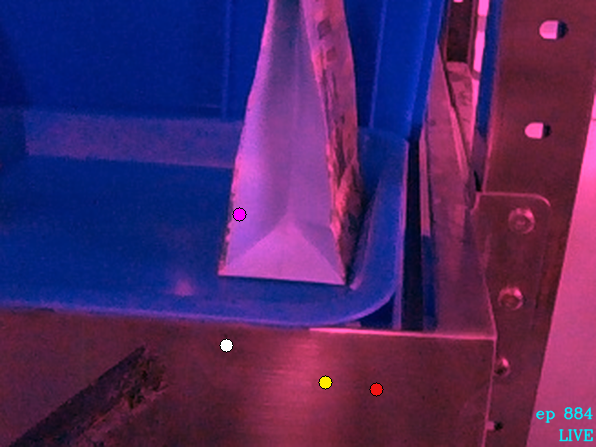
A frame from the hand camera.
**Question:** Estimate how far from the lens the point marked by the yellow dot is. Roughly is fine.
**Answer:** About 273 mm

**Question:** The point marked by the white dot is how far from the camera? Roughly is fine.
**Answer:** About 270 mm

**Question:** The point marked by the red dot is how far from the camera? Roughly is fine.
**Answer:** About 273 mm

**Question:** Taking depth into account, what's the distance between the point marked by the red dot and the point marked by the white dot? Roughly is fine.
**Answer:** About 57 mm

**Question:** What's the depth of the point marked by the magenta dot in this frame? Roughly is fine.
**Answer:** About 326 mm

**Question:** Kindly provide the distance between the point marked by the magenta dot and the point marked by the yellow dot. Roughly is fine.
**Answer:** About 89 mm

